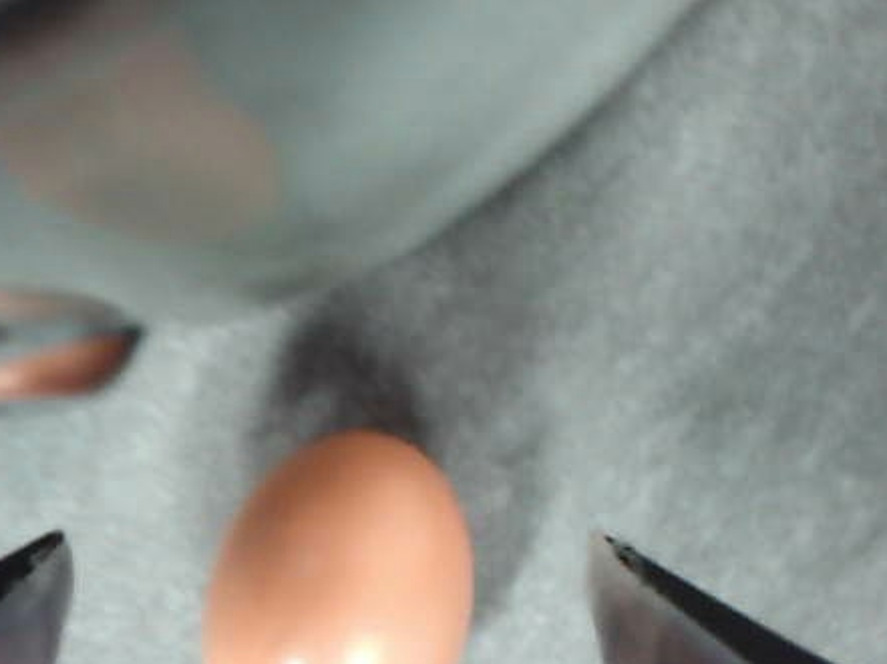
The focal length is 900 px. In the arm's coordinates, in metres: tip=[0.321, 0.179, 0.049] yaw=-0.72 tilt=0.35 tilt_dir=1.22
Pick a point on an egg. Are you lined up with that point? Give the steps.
Egg: pixel (340, 606)
Spot straight below the gripper: (346, 554)
Error right in the picture ≈ 0.000 m
Error up in the picture ≈ -0.008 m
Picture right, in the arm's axes = (cos(yaw), sin(yaw)) = (cos(-0.72), sin(-0.72)) = (0.752, -0.659)
Picture up, in the arm's axes = (-sin(yaw), cos(yaw)) = (0.659, 0.752)
Move = error right × picture right + error up × picture up = 0.000 × (0.752, -0.659) + (-0.008) × (0.659, 0.752) = (-0.005, -0.006) m
Goal = tip + move = (0.321, 0.179) + (-0.005, -0.006) = (0.316, 0.173) m
Length of the move = √((-0.005)² + (-0.006)²) = 0.008 m
Lined up (within 0.02 m)? 0.008 < 0.02, so yes
